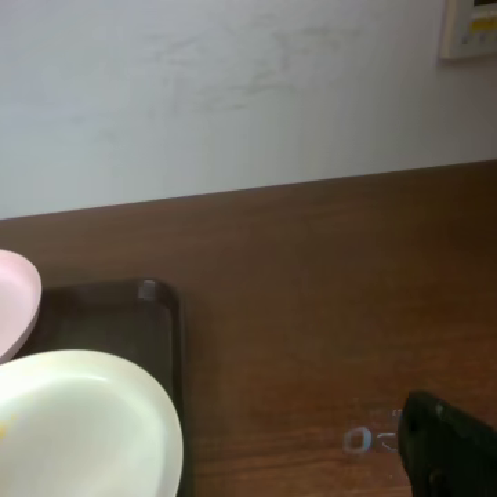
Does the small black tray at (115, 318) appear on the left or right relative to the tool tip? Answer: left
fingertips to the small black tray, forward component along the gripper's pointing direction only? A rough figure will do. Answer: 267 mm
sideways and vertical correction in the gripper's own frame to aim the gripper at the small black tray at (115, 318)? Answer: left: 63 mm and down: 154 mm
